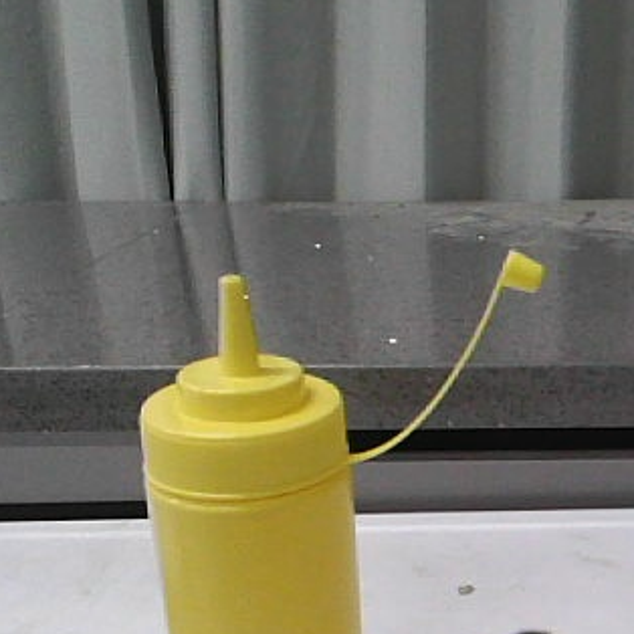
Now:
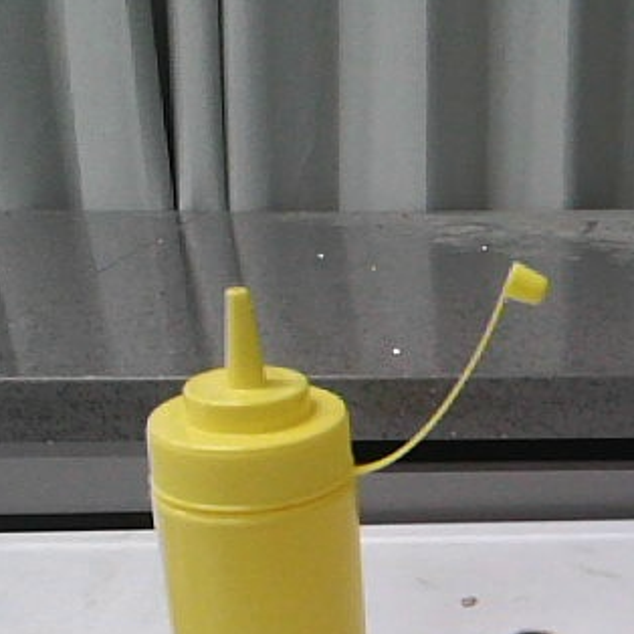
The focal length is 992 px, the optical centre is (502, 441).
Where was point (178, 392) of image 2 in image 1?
[172, 380]
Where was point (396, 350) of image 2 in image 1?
[393, 339]
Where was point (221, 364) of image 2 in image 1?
[215, 352]
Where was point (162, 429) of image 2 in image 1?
[156, 417]
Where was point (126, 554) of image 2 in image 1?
[122, 542]
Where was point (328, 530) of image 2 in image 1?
[323, 518]
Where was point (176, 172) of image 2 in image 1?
[173, 162]
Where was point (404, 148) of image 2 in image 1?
[402, 138]
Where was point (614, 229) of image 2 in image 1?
[612, 219]
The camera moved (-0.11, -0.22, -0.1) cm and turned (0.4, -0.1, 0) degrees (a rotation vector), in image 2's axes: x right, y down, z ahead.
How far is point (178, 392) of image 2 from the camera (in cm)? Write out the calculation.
Same point in image 1: (172, 380)
Lens distortion: small
Corrected for the turn = (172, 380) rotated by (-0.4, 0.1, 0) degrees = (174, 387)
Parallax in y = 387 - 392 = -5 px, too small to triangulate
Estimated depth: about 57.1 cm
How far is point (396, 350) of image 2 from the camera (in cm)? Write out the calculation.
Same point in image 1: (393, 339)
Lens distortion: small
Corrected for the turn = (393, 339) rotated by (-0.4, 0.1, 0) degrees = (395, 346)
Parallax in y = 346 - 350 = -4 px, too small to triangulate
Estimated depth: about 62.4 cm
